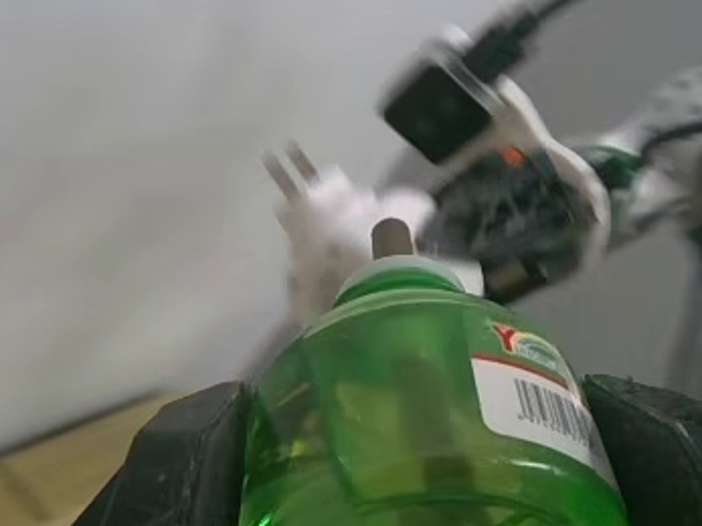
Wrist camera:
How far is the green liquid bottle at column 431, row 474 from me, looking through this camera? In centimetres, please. 7.2
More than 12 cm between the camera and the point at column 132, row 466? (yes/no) no
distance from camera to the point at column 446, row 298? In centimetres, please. 9.5
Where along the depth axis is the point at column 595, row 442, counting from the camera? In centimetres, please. 8.2
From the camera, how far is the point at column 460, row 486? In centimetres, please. 7.2
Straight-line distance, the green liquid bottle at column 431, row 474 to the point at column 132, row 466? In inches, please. 1.1
